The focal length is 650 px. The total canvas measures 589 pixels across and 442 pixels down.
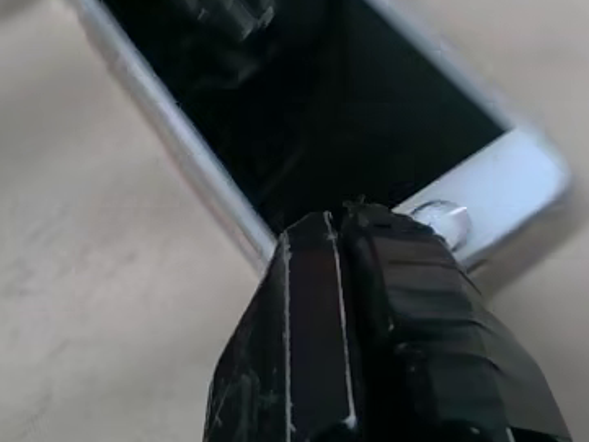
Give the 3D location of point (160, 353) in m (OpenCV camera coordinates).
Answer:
(-0.025, 0.024, 0.121)

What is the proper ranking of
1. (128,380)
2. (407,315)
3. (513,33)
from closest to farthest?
(407,315) < (128,380) < (513,33)

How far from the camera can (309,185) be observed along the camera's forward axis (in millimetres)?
122

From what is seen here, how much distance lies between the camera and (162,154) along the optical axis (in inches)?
5.34

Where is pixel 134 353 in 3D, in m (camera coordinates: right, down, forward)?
(-0.030, 0.024, 0.121)

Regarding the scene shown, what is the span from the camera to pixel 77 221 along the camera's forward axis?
13.0 centimetres

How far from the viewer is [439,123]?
0.126m

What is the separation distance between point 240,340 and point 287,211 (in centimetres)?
5.1

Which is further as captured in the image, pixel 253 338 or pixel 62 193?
pixel 62 193

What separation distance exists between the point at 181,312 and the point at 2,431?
38 mm

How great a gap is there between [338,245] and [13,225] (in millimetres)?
79

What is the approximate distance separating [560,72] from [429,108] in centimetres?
3.6

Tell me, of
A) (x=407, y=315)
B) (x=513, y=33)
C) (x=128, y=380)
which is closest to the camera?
(x=407, y=315)

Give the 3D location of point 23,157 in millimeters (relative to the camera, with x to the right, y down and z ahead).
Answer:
(-58, -14, 135)

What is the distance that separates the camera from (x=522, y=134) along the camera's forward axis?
0.123m

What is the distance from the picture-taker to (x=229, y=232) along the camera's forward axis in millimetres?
128

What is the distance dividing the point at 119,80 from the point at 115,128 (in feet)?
0.037

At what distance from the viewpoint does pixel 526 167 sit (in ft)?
0.396

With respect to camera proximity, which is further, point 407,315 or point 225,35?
point 225,35

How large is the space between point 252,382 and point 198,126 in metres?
0.074

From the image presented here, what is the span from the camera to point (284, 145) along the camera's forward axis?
125mm

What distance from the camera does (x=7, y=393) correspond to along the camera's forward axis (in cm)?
11.8
